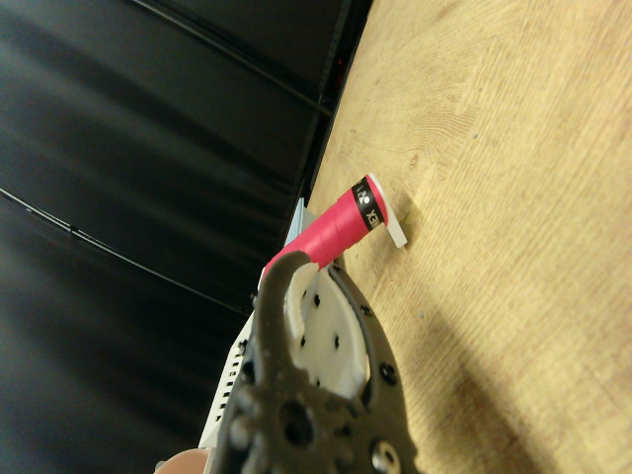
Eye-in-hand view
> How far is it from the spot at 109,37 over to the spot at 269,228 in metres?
Approximately 0.517 metres
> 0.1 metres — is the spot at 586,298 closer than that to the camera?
Yes
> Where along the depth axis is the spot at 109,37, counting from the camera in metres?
Approximately 0.592 metres
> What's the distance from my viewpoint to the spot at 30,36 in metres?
Approximately 0.590 metres
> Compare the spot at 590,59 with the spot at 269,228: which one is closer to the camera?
The spot at 590,59
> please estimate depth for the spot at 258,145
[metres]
Approximately 0.660 metres
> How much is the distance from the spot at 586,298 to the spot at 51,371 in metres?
Approximately 0.909 metres
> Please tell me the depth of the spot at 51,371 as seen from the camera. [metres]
Approximately 0.642 metres
